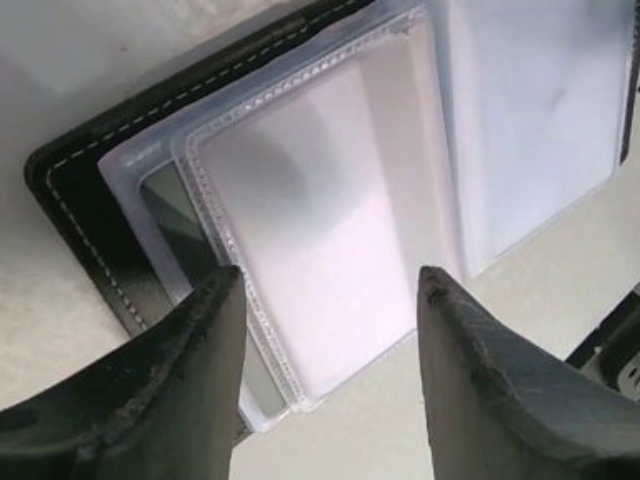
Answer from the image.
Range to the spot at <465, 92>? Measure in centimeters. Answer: I'd say 16.5cm.
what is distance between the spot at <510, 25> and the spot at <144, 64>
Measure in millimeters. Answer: The distance is about 86mm.
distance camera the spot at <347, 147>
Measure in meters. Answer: Approximately 0.152m.
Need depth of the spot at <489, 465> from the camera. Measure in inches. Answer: The spot at <489, 465> sits about 3.0in away.
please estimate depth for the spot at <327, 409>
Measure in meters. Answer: Approximately 0.225m.
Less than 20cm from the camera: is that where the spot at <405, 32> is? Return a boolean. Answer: true
